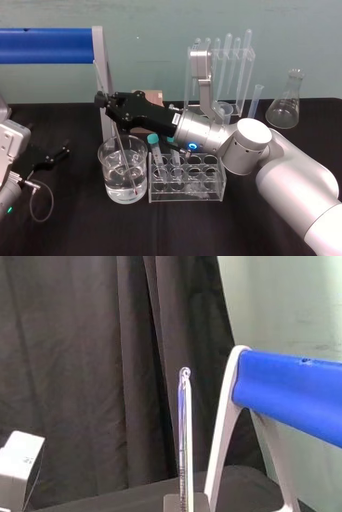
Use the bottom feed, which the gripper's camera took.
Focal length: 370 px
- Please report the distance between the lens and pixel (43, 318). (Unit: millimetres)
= 1143
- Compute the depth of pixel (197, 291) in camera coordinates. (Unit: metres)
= 0.956
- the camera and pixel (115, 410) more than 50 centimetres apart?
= yes
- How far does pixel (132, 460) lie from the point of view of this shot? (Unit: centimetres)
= 106.0
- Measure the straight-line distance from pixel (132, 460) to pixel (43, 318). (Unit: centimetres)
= 52.5
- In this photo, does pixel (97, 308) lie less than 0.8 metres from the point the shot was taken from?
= no
